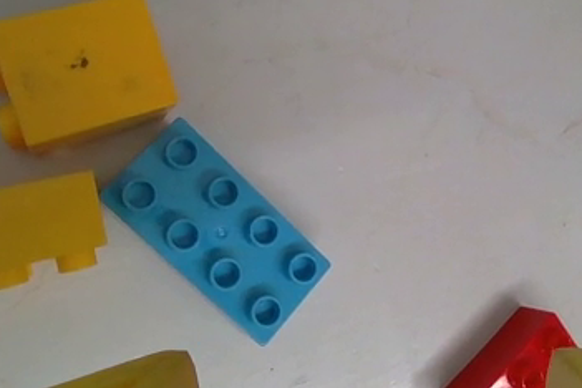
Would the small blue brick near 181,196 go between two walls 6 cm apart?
Yes
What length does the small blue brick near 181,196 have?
6.2 cm
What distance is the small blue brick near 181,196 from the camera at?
18.1 cm
